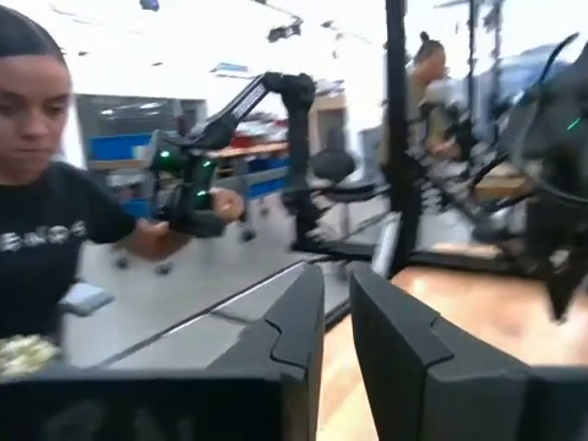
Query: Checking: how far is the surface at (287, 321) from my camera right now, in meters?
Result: about 0.073 m
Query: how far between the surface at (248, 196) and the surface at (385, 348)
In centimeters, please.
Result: about 459.9 cm
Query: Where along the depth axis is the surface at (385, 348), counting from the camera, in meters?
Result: about 0.078 m
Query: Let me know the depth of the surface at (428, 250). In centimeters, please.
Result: about 83.4 cm
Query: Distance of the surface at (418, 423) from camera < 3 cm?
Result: no
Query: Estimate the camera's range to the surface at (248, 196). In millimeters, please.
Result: about 4633 mm
